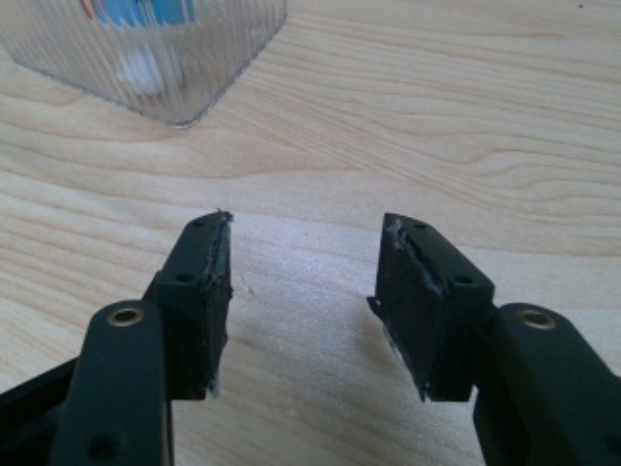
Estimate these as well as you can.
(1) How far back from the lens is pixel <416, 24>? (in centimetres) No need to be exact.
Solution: approximately 18 centimetres
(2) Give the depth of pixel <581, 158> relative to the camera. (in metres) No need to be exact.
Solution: approximately 0.15 metres
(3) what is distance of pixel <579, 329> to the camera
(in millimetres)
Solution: approximately 119 millimetres
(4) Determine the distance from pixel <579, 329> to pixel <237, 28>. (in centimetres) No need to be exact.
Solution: approximately 14 centimetres
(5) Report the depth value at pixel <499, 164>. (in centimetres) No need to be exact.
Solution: approximately 15 centimetres
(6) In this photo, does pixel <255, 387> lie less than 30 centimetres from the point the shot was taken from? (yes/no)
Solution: yes
